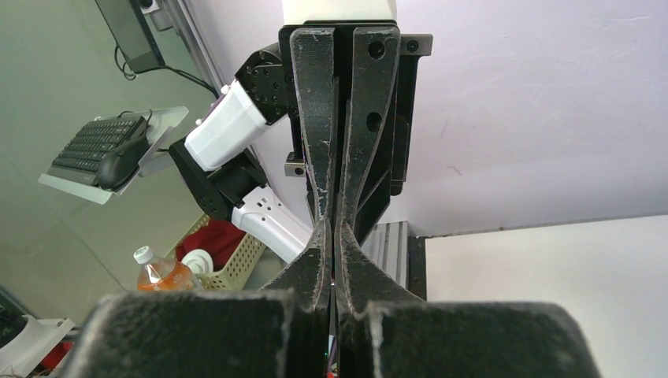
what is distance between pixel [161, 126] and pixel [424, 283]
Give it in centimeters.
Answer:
Approx. 53.6 centimeters.
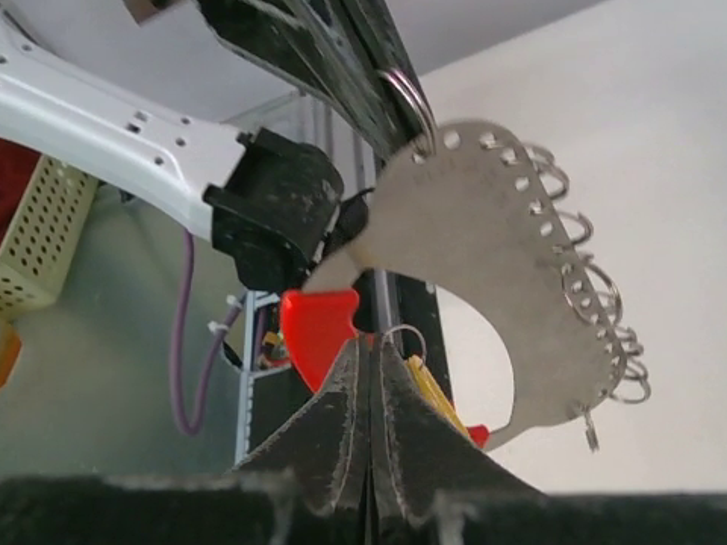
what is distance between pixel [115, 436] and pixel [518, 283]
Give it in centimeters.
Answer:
Approx. 44.9 centimeters.
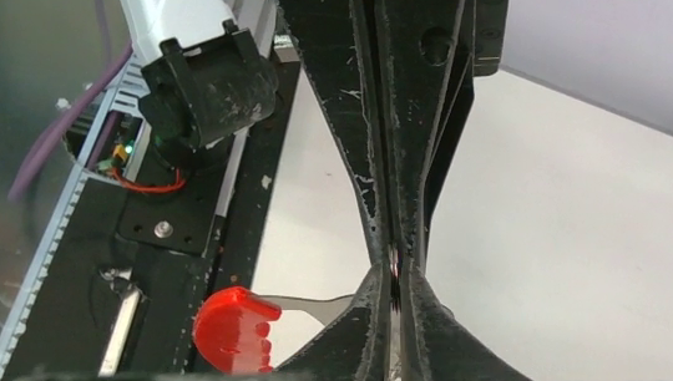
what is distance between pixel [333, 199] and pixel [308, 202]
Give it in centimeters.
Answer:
Approx. 2.6 centimeters.
